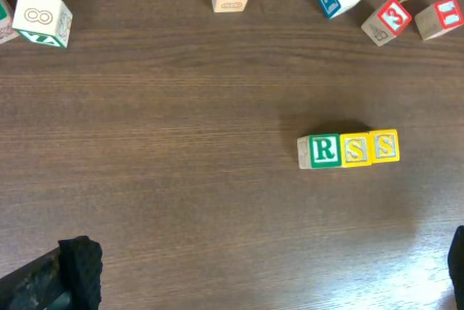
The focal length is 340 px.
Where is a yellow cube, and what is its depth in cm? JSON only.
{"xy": [384, 138], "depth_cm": 31.7}
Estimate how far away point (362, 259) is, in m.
0.33
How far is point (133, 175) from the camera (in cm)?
28.9
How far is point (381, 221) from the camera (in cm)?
34.1
